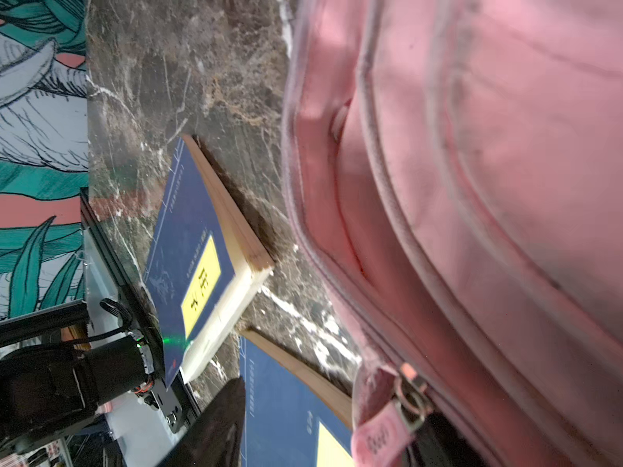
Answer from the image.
Query: How far away from the viewer does the spot at pixel (x=118, y=179) sit (centimeters)?
Result: Approximately 35.1 cm.
Query: Figure out whether the spot at pixel (x=171, y=213) or the spot at pixel (x=210, y=262) is nearer the camera.
Result: The spot at pixel (x=210, y=262).
Query: How far from the spot at pixel (x=210, y=262) is the spot at pixel (x=173, y=29) (centimeters)?
Result: Approximately 17.8 cm.
Query: Estimate the extra distance from the camera to the spot at pixel (x=85, y=85) compared with the spot at pixel (x=253, y=216). Use centimeters.
Result: Approximately 22.7 cm.
Query: How far from the camera would you say the spot at pixel (x=207, y=347) is (centimeters)?
Result: Approximately 22.7 cm.
Query: At what distance from the camera does the spot at pixel (x=173, y=29) appear (centimeters)?
Result: Approximately 21.6 cm.
